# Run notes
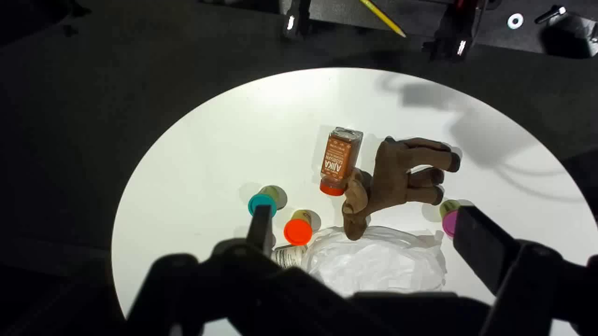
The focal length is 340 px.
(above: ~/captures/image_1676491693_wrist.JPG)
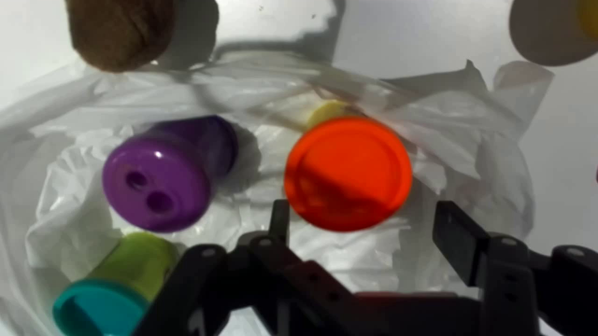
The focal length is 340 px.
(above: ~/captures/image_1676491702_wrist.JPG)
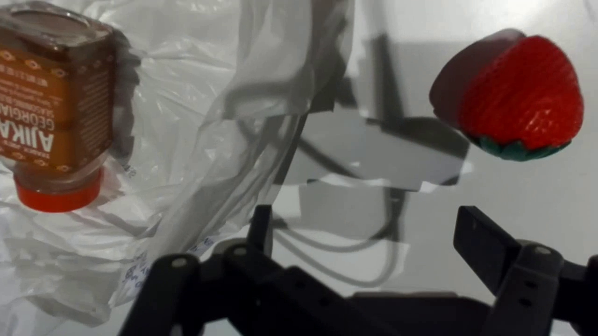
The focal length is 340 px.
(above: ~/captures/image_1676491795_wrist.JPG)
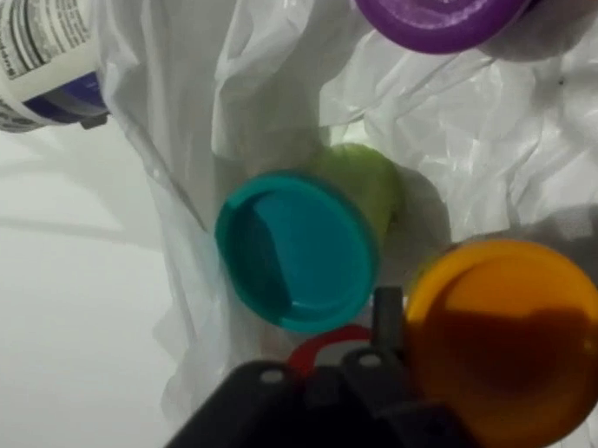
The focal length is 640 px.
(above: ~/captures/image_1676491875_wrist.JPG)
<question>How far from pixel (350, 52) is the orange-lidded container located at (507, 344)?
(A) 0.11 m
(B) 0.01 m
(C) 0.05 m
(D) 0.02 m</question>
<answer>A</answer>
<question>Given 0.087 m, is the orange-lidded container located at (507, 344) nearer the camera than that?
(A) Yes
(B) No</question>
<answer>B</answer>
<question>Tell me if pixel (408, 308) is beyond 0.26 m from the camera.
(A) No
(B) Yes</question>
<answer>A</answer>
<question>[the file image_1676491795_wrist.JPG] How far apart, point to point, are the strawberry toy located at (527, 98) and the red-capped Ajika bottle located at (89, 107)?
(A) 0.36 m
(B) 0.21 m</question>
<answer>B</answer>
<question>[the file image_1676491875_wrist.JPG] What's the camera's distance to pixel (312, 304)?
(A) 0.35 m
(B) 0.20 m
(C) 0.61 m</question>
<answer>B</answer>
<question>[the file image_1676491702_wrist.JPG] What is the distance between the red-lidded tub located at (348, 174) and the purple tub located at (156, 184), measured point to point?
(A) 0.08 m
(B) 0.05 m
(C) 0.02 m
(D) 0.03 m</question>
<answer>A</answer>
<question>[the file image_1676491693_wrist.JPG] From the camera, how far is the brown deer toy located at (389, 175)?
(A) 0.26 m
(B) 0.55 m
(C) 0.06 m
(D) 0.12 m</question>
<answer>B</answer>
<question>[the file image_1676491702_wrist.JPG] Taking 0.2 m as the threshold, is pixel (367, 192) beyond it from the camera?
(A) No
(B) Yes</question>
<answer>A</answer>
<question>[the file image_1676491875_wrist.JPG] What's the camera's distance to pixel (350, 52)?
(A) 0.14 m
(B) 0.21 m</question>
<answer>B</answer>
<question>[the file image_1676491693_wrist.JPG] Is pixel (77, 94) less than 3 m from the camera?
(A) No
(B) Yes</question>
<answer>B</answer>
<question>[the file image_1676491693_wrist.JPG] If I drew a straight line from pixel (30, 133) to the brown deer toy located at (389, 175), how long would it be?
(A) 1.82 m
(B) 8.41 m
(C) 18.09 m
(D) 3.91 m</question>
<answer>A</answer>
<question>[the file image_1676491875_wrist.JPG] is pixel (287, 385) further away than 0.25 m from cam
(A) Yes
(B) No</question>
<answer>B</answer>
